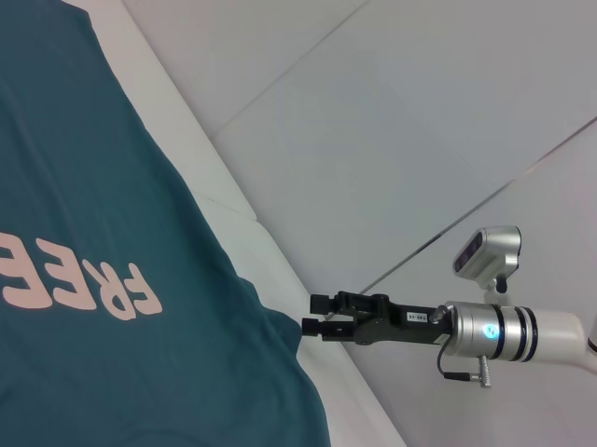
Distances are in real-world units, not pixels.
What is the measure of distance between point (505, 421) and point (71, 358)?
62.8cm

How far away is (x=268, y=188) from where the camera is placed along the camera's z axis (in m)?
0.932

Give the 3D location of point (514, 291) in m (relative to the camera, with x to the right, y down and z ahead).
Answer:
(0.301, 0.086, 0.777)

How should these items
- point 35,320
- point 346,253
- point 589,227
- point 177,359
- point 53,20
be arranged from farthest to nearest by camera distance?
point 346,253
point 589,227
point 53,20
point 177,359
point 35,320

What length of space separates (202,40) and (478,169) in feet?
1.718

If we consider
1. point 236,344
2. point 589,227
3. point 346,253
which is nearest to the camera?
point 236,344

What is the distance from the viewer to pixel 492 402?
77.1 cm

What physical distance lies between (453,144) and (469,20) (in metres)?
0.188

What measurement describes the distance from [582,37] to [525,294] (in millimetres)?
365

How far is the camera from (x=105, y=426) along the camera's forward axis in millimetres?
307

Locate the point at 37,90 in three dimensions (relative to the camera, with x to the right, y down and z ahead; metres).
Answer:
(-0.224, -0.121, 0.504)

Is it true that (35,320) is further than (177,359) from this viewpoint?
No

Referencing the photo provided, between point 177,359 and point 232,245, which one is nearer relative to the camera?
point 177,359

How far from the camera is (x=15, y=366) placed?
0.278 m

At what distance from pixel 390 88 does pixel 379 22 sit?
109mm

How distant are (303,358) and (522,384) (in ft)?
1.031

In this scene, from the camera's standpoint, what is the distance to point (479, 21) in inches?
33.25

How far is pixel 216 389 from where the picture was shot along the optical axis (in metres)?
0.433

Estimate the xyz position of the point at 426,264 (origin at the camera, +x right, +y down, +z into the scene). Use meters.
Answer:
(0.195, 0.053, 0.827)

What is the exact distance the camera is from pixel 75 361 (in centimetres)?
31.9

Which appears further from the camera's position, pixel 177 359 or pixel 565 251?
pixel 565 251

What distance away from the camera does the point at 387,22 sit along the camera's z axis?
0.894m

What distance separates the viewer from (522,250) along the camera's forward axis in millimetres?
780
